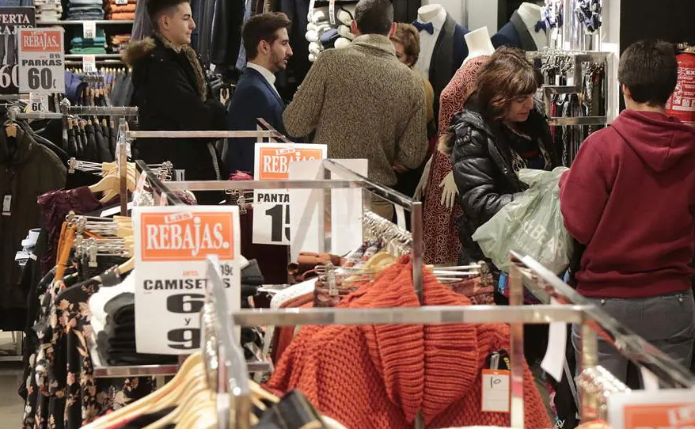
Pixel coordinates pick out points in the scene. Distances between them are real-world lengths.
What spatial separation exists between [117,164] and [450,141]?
1176 millimetres

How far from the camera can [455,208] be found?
4971 millimetres

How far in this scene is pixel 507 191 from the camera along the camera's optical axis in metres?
4.12

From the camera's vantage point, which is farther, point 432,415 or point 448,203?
point 448,203

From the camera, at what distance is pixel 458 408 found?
7.74ft

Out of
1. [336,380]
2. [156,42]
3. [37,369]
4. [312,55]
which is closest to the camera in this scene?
[336,380]

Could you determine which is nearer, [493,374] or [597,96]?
[493,374]

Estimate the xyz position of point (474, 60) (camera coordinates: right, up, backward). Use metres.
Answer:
(0.54, 0.66, -5.16)

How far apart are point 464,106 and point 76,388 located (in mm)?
2224

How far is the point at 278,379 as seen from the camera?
7.25 feet

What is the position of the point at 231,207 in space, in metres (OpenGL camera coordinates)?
(-0.21, 0.01, -2.15)

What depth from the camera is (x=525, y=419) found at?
228cm

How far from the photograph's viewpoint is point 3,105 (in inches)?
225

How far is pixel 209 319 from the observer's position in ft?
5.33

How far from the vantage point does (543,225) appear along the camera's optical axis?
12.4 ft

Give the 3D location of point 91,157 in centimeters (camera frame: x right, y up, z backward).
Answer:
(-125, 28, -584)

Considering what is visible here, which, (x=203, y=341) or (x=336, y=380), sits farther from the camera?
(x=336, y=380)

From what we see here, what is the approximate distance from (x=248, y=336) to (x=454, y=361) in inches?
15.5

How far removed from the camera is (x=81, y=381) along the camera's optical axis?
2604mm

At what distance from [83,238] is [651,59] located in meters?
1.73

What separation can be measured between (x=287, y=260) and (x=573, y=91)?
57.5 inches

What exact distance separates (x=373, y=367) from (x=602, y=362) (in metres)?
1.65

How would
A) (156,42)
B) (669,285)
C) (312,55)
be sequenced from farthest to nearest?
(312,55) > (156,42) > (669,285)
